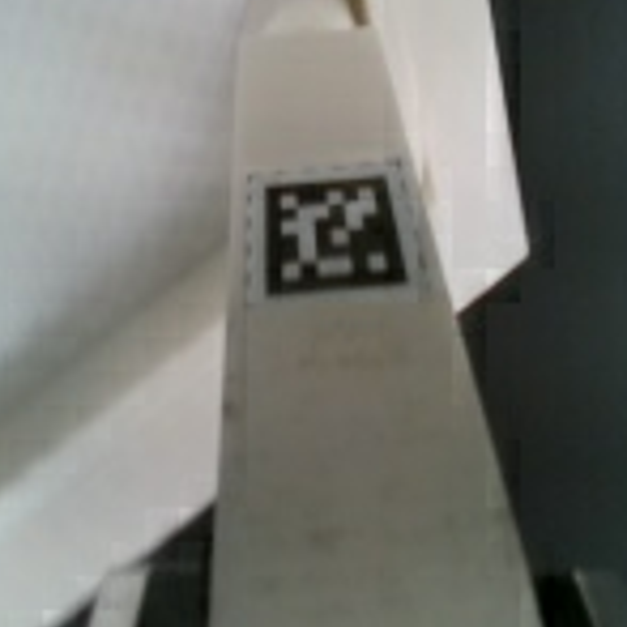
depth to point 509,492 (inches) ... 9.4
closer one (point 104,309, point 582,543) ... point 104,309
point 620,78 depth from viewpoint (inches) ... 7.9
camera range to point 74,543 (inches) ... 7.4
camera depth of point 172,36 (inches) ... 7.2
